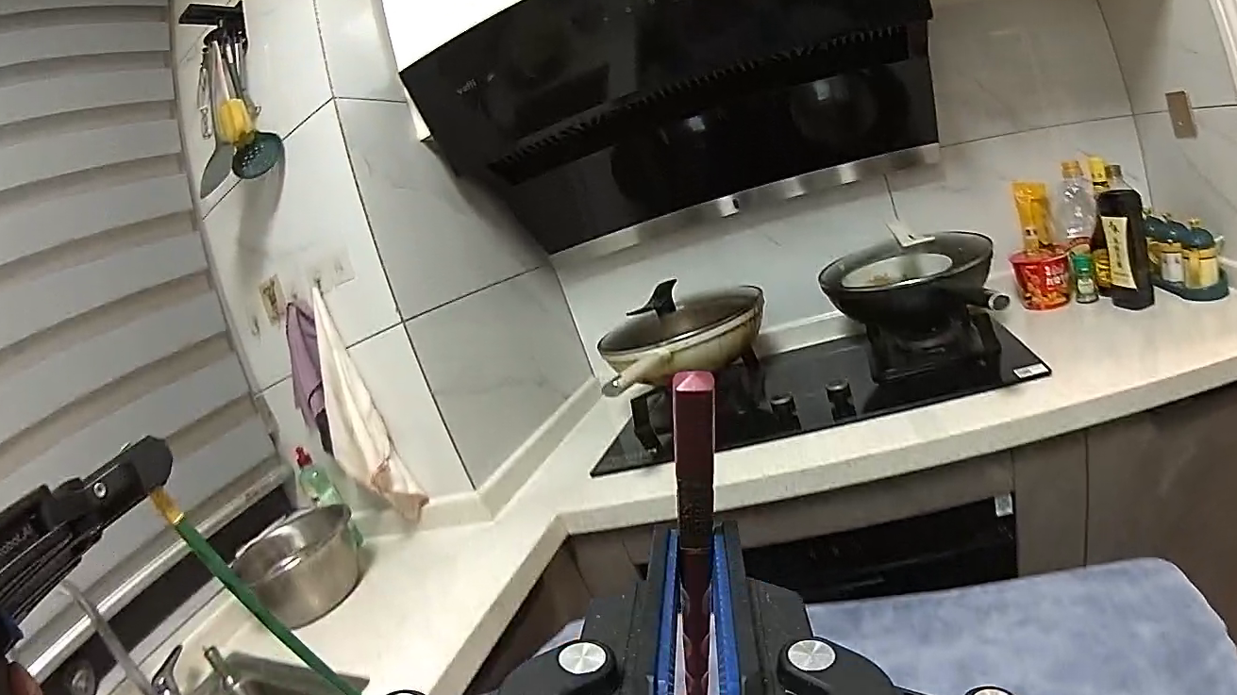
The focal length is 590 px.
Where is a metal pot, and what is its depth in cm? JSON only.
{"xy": [670, 338], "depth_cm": 98.6}
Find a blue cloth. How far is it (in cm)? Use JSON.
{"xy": [1120, 656], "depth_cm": 34.6}
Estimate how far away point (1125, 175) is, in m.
1.016
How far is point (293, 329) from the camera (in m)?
0.852
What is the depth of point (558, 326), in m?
1.331
